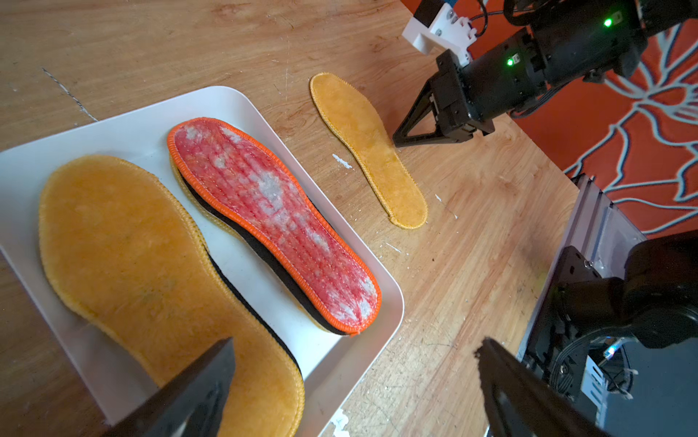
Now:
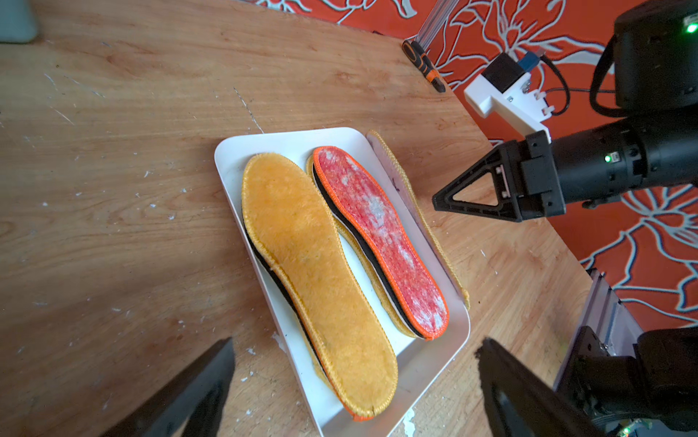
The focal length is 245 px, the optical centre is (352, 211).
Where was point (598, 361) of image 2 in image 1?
[579, 288]
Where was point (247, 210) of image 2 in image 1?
[45, 253]
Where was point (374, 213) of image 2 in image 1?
[267, 195]
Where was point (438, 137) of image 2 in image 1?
[373, 62]
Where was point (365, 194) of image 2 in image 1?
[252, 172]
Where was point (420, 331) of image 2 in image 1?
[341, 328]
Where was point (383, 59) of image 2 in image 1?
out of view
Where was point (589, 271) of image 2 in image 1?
[576, 179]
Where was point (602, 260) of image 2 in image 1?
[590, 163]
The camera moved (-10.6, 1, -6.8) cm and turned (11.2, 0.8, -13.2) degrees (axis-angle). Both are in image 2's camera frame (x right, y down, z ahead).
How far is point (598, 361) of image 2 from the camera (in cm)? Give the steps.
Match in image 1: (579, 288)
Lens distortion: small, but non-square pixels can throw off triangulation
Depth by eye ≈ 35.3 cm
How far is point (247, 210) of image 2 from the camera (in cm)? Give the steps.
Match in image 1: (45, 253)
Lens distortion: small
Corrected for the turn = (45, 253) rotated by (-11.2, -0.8, 13.2) degrees = (21, 229)
Parallax in x = 21 − 247 = -226 px
Pixels from centre = 21 − 352 = -331 px
Depth = (focal length × move right − pixels from centre × move ahead) ÷ parallax = (245 × (-10.6) − (-331) × (-6.8)) ÷ (-226) = (-2597 − 2250.8) ÷ (-226) = -4847.8 ÷ (-226) = 21.5 cm
